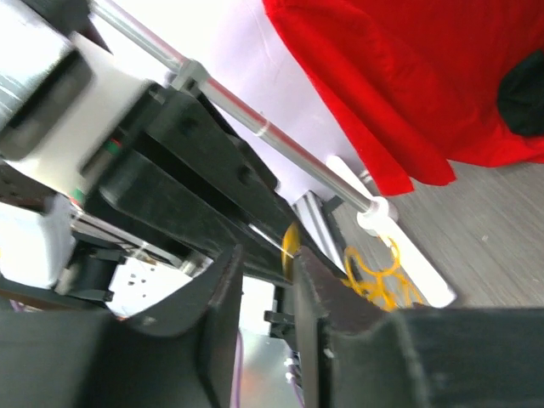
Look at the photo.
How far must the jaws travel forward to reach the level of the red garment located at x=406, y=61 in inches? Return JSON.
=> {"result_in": 10}
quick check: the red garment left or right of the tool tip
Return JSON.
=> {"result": "right"}
